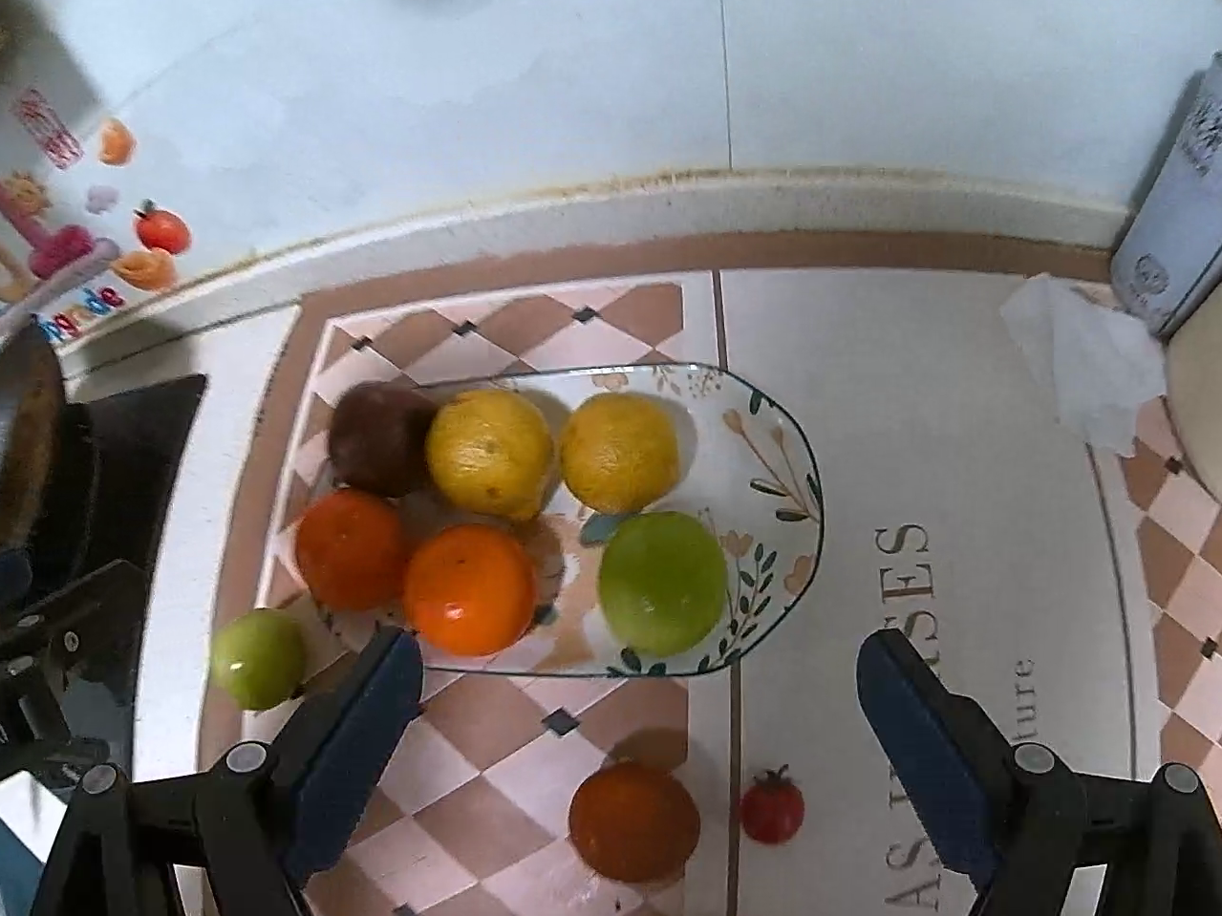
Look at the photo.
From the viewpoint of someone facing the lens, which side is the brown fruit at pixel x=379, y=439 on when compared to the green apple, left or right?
right

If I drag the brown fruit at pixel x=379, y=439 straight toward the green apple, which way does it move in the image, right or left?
right

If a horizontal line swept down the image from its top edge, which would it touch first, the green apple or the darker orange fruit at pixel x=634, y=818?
the green apple

